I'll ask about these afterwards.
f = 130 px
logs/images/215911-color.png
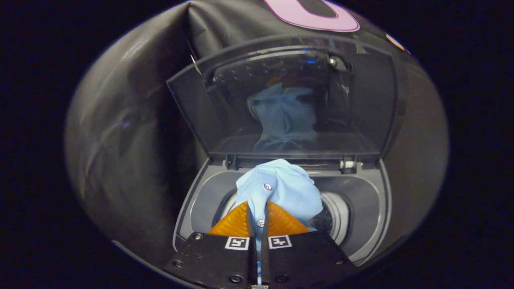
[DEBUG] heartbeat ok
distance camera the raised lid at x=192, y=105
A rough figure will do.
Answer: 203 millimetres
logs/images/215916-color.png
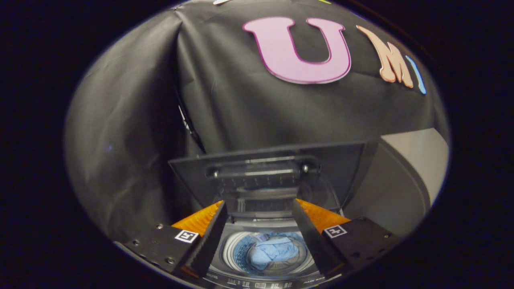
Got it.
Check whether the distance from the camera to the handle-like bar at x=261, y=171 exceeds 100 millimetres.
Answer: yes
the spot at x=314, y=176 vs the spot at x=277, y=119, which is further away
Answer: the spot at x=277, y=119
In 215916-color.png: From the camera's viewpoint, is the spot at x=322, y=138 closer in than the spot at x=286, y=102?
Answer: no
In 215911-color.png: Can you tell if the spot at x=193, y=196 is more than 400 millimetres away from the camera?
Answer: no
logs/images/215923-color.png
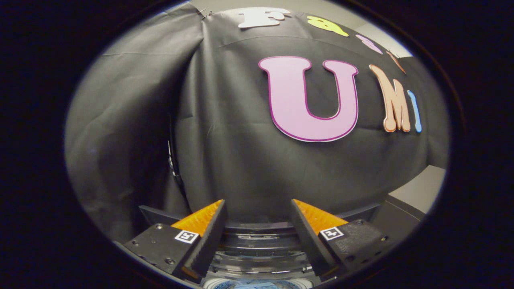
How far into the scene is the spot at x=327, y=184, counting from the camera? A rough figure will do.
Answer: 320 millimetres
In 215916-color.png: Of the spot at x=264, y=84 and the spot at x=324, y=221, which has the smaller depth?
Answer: the spot at x=324, y=221
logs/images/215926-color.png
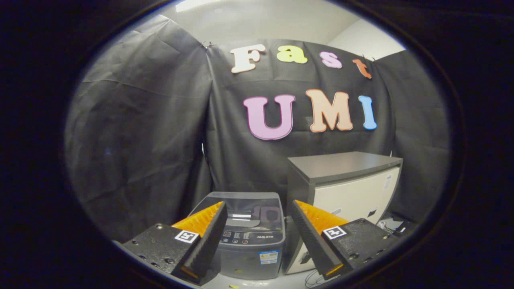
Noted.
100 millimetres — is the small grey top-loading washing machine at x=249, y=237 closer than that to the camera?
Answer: no
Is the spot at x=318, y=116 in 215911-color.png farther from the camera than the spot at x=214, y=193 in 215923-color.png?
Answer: no
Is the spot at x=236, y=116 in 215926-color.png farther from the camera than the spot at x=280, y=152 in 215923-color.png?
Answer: yes
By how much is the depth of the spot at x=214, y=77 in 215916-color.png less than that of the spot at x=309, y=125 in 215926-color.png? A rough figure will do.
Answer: 382 millimetres
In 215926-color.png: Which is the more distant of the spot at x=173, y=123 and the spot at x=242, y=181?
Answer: the spot at x=242, y=181
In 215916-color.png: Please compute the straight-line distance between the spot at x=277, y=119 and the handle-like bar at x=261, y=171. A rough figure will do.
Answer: 223 millimetres
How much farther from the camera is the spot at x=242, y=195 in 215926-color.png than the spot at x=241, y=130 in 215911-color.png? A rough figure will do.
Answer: 334 millimetres
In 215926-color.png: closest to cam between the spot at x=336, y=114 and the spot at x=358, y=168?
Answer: the spot at x=358, y=168
